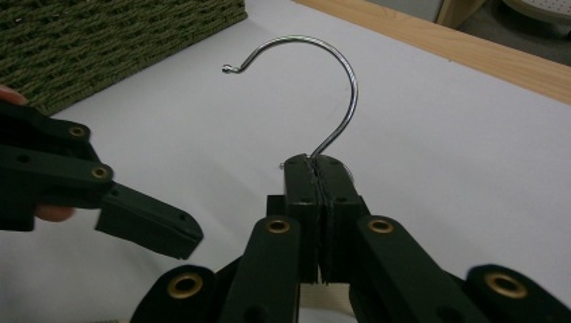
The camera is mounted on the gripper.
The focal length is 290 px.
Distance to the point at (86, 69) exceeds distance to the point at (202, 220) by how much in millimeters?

That's about 71 mm.

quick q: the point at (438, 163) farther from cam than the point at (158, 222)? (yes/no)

Yes

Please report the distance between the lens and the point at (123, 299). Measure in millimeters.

About 161 mm from the camera.

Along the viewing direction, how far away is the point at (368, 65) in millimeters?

The depth is 279 mm.

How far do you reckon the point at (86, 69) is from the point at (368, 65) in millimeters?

Roughly 258 mm in a straight line.

